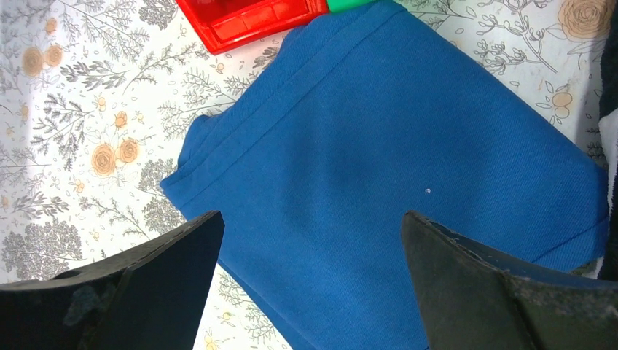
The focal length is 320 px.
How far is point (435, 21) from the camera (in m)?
0.266
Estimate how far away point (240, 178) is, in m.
0.287
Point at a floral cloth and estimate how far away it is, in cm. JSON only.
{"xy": [112, 76], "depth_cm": 37.5}
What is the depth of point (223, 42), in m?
0.291
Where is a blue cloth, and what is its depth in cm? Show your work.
Pixel: (374, 130)
Opposite edges: (263, 310), (506, 88)
Span in the image = √((506 - 263)² + (310 - 88)²) = 329 px
Real span ≈ 28.0 cm
Depth = focal length × real span / span in the image = 320 × 28.0 / 329 = 27.2 cm
